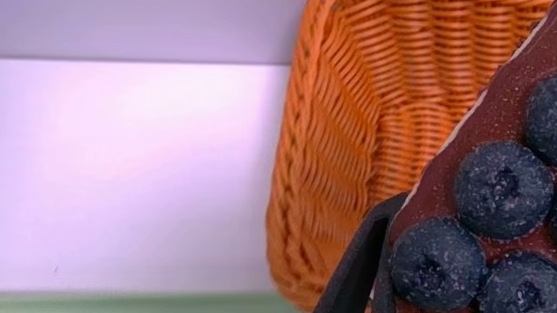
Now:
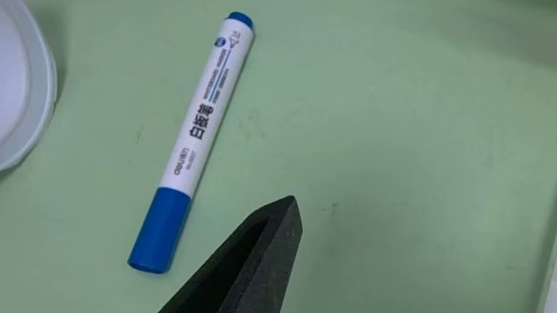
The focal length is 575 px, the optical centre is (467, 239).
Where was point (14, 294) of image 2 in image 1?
out of view
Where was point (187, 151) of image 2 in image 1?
out of view
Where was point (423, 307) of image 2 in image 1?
out of view
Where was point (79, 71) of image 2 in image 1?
out of view
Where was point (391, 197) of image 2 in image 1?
out of view
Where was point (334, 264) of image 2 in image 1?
out of view
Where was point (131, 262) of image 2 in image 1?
out of view
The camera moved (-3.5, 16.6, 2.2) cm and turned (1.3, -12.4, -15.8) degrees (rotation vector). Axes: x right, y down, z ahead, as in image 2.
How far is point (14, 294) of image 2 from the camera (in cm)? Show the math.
Match in image 1: out of view, so can't triangulate
Depth by eye ≈ 26.4 cm
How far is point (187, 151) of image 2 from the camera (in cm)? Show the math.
Match in image 1: out of view, so can't triangulate
Depth by eye ≈ 27.5 cm
